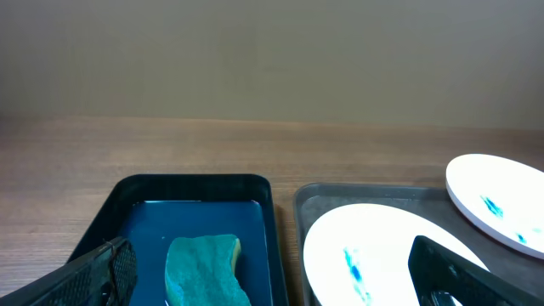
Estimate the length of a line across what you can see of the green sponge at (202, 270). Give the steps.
Real size ≈ 6.0 cm
Edge pixels: (165, 270), (234, 270)
Apparent size = 234 − 165 = 69 px
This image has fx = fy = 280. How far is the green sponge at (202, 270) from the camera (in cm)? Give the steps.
Distance = focal length × real size / apparent size = 280 × 6.0 / 69 = 24.3 cm
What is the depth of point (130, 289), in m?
0.09
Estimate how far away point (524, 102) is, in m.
0.65
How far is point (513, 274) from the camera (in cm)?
29.5
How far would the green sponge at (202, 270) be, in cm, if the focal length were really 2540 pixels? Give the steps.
Distance = focal length × real size / apparent size = 2540 × 6.0 / 69 = 220.9 cm
